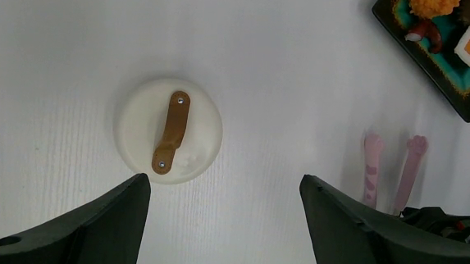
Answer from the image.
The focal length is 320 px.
Side to side, the width of the lid near (x=169, y=131) is about 10.3 cm.
